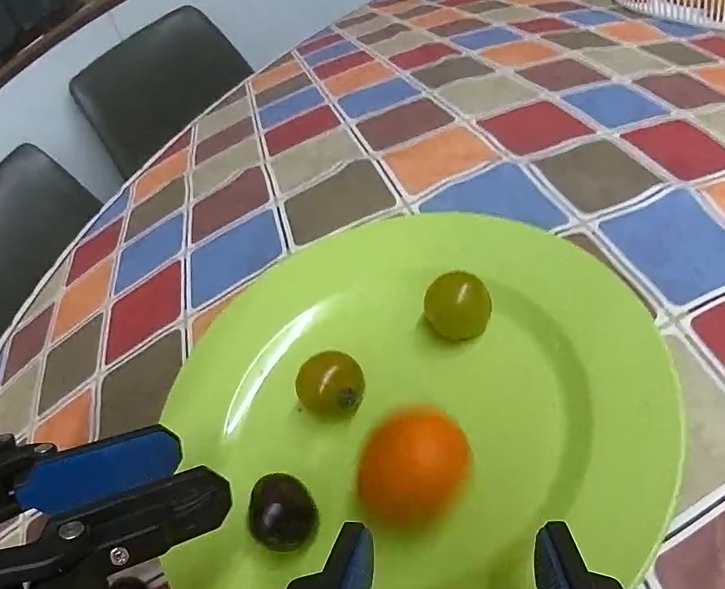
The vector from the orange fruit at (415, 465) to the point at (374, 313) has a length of 10 centimeters.
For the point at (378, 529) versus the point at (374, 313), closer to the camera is the point at (378, 529).
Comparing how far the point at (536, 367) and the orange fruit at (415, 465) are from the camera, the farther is the point at (536, 367).
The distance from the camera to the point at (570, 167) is 28 centimeters.
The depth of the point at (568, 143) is 30 centimeters.
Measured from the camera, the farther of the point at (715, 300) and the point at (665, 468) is the point at (715, 300).
